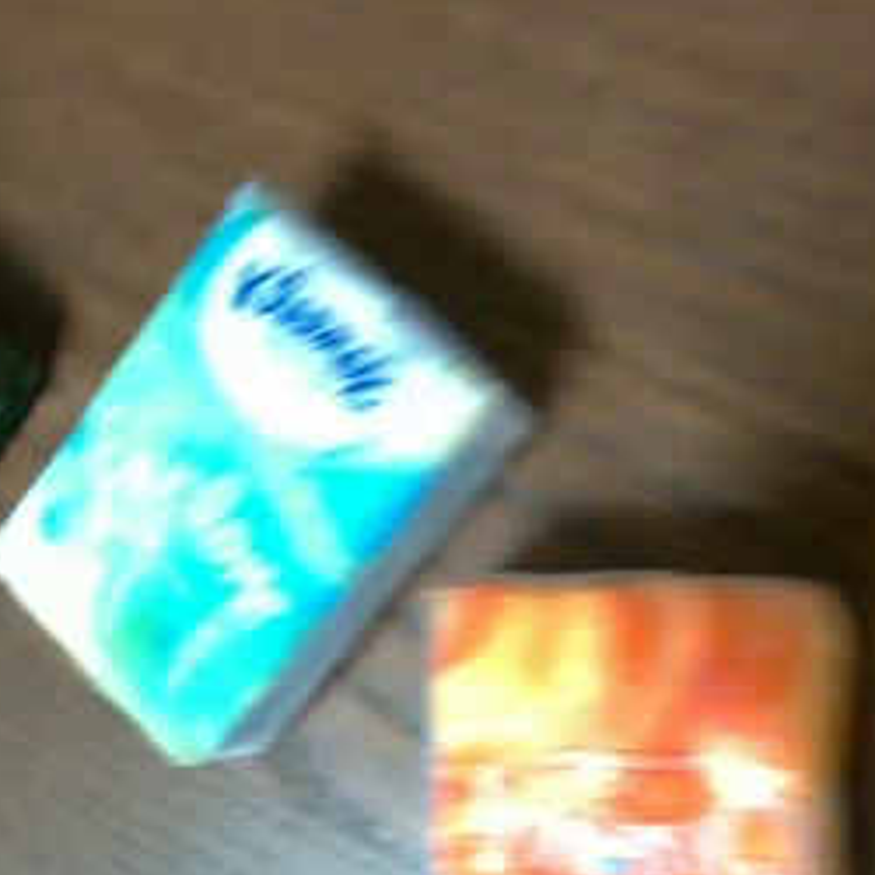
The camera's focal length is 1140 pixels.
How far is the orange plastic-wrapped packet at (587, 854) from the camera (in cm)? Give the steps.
Real size ≈ 5.1 cm
Endpoints: (437, 853), (839, 857)
Apparent size = √((839 - 437)² + (857 - 853)²) = 402 px
Distance from the camera = focal length · real size / apparent size = 1140 · 5.1 / 402 = 14.5 cm
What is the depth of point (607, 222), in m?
0.17
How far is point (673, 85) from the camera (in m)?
0.17
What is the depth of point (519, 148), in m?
0.18
